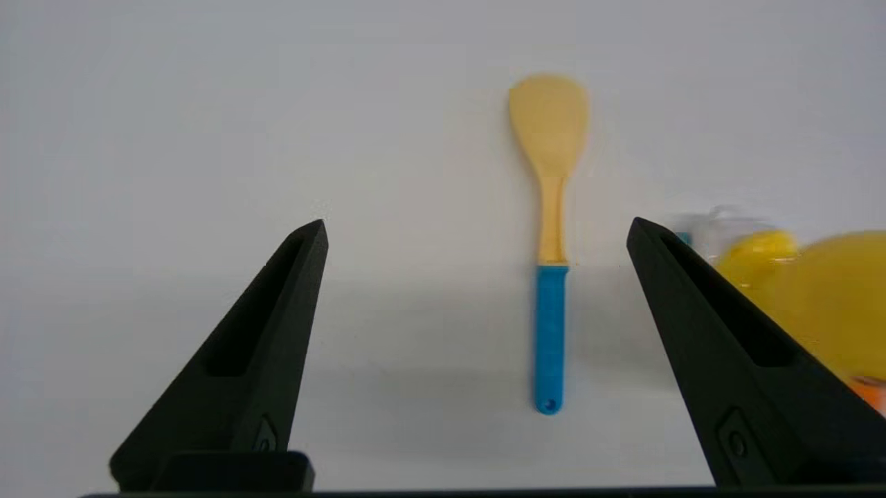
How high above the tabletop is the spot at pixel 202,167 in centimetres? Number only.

0.0

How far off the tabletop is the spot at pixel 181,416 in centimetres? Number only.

16.8

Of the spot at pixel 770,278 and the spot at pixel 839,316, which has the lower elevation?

spot at pixel 770,278

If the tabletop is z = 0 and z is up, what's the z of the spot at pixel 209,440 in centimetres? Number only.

17.1

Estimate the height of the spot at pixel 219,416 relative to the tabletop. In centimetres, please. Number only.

16.8

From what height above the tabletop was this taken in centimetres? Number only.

23.7

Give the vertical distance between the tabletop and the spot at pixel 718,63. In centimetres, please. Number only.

0.0

